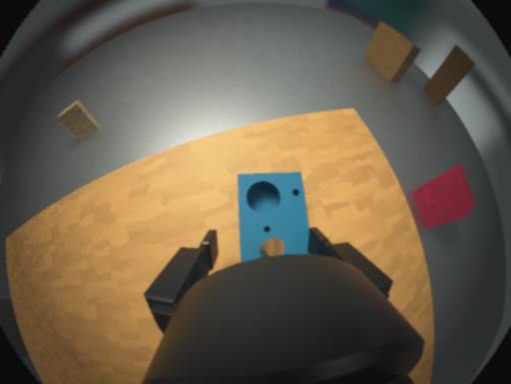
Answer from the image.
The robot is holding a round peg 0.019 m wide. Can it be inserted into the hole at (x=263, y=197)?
yes

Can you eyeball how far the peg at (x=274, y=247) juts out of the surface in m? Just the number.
0.058

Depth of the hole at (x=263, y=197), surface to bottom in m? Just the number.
0.021

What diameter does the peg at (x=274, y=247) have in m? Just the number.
0.012

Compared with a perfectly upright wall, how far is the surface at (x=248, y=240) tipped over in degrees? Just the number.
90

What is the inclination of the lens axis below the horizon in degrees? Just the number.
70

